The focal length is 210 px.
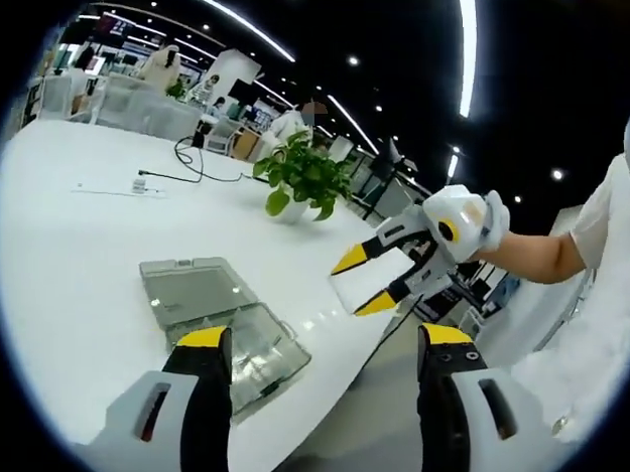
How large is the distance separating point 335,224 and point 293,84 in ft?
17.467

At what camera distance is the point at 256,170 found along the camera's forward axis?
0.663 meters

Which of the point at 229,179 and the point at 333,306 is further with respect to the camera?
the point at 229,179

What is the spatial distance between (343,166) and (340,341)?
56.8cm

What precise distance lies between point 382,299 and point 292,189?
543 mm

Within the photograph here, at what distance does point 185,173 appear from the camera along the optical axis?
2.056ft

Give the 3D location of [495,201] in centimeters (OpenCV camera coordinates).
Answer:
(17.9, -3.4, 15.3)

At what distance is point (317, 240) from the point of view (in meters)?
0.821

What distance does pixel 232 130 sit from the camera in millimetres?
2679

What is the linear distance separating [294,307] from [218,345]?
347 millimetres

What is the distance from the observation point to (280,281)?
1.524 feet

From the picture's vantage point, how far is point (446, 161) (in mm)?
4046

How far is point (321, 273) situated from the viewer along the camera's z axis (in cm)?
60.6

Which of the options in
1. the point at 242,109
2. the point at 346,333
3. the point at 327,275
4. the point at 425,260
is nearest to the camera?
the point at 425,260

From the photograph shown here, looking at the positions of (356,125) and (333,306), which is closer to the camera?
(333,306)

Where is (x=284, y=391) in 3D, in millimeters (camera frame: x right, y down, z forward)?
(-44, 217, 235)

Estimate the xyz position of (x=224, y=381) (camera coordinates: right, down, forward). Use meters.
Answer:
(-0.039, 0.062, 0.068)

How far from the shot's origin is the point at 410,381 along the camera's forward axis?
24.5 cm

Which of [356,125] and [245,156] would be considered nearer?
[245,156]

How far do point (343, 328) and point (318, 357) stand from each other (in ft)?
0.413

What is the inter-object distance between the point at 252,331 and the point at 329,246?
22.57 inches

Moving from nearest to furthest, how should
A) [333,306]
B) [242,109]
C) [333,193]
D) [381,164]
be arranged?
[333,306], [333,193], [381,164], [242,109]

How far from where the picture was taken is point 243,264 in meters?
0.437
